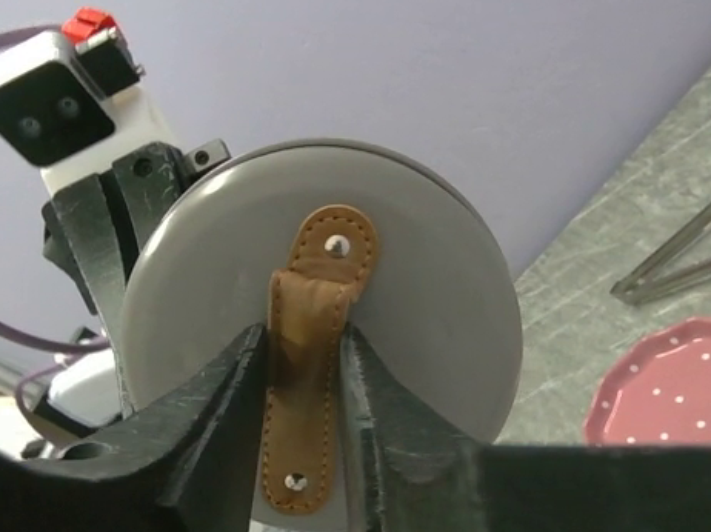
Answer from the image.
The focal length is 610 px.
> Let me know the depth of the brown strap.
0.137 metres
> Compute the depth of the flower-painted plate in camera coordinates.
No flower-painted plate in this image
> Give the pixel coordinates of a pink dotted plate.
<704, 391>
